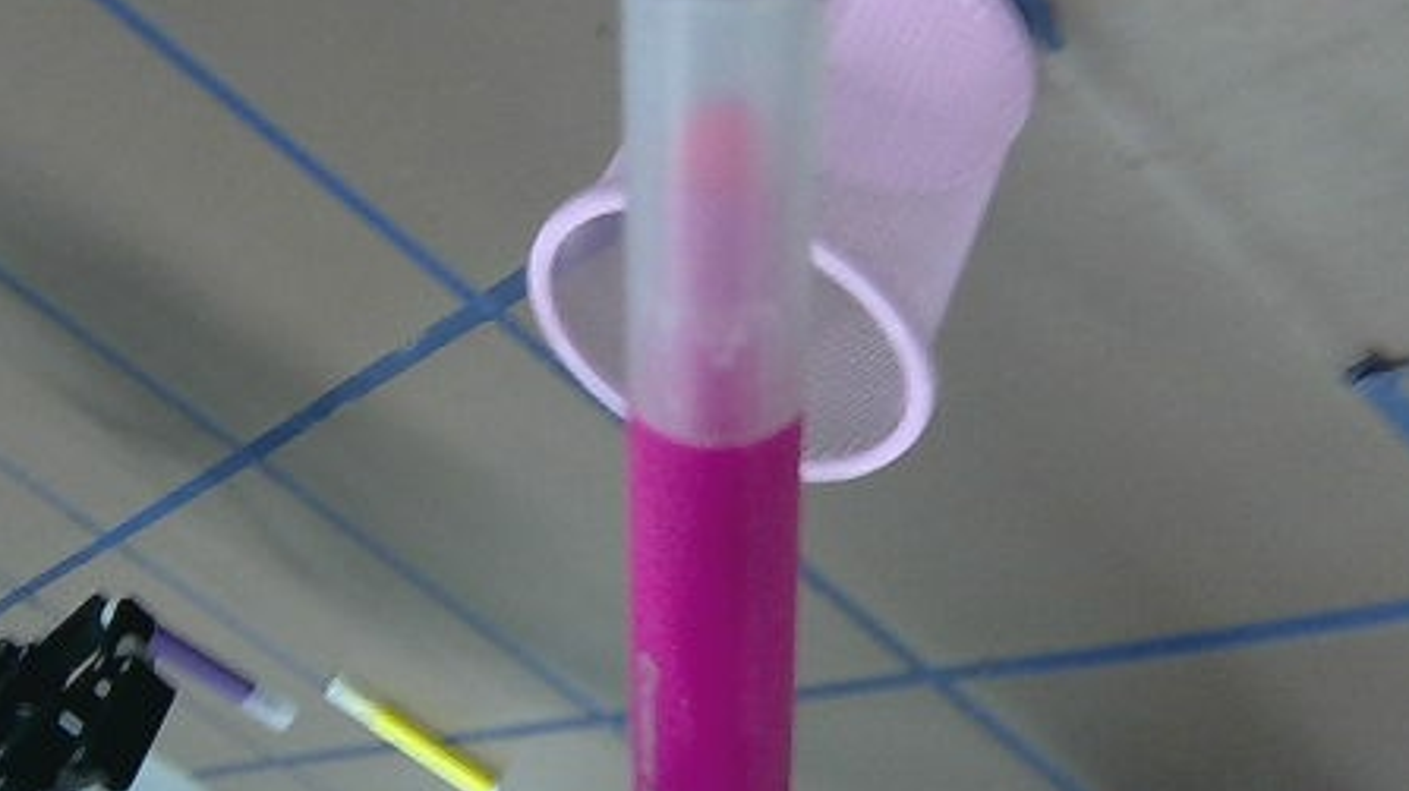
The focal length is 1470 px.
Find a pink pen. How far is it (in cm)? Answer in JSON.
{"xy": [717, 45], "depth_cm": 11.4}
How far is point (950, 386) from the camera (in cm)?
44.3
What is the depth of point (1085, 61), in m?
0.33
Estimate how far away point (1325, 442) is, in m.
0.40
